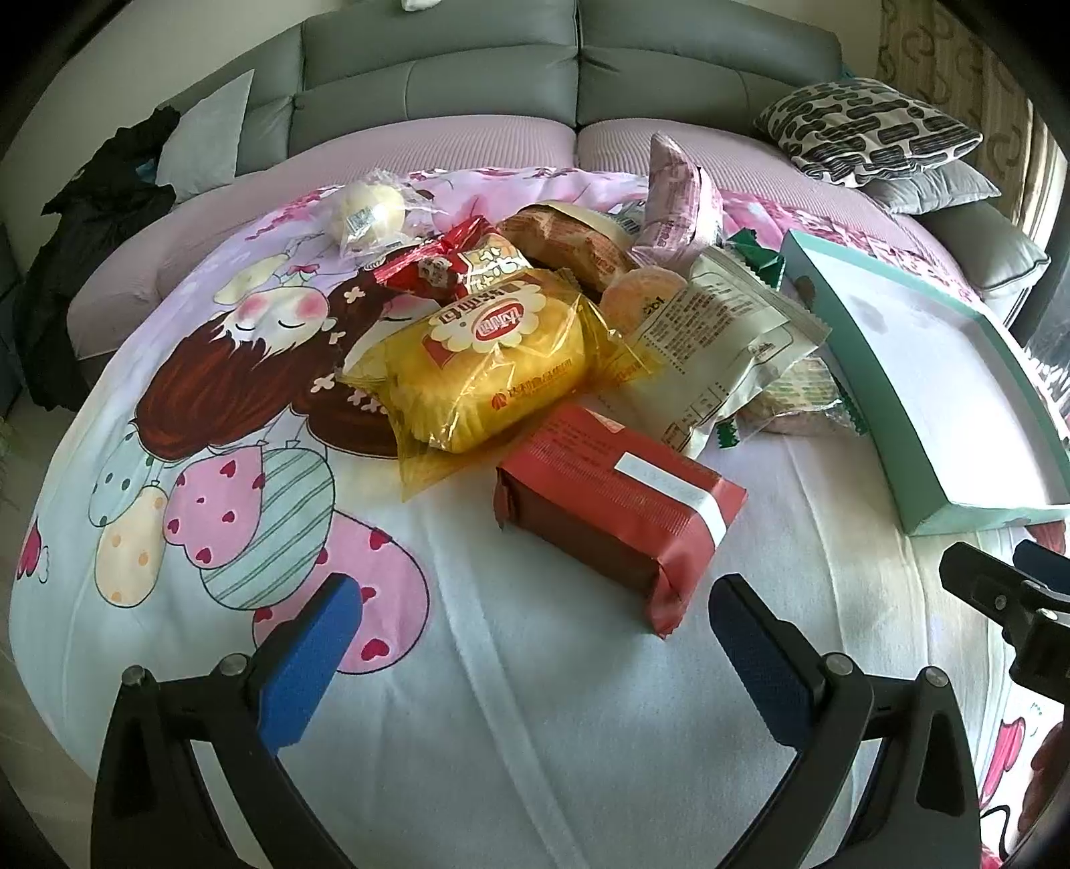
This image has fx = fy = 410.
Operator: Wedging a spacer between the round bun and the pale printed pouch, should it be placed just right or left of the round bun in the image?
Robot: right
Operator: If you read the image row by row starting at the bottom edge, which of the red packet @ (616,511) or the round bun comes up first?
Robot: the red packet
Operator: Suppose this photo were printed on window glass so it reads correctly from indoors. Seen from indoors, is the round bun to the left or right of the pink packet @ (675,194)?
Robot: left
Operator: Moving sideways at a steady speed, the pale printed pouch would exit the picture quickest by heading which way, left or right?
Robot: right
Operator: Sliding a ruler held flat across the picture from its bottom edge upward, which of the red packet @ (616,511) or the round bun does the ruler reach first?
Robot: the red packet
